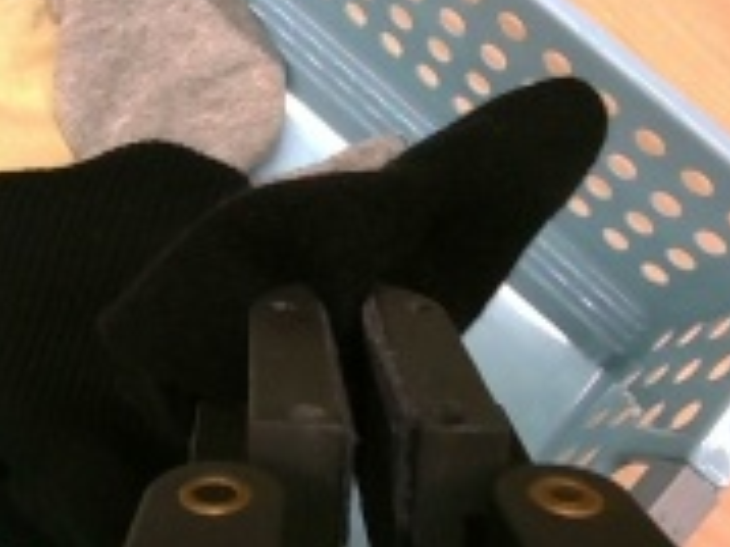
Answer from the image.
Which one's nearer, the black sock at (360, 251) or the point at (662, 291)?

the black sock at (360, 251)

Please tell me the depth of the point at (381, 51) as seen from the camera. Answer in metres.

0.285 metres

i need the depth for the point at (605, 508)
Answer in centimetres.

7.2 centimetres

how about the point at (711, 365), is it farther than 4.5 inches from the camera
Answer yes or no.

yes

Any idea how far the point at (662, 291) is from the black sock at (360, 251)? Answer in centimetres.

16.8 centimetres

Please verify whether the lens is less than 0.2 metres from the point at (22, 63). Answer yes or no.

no

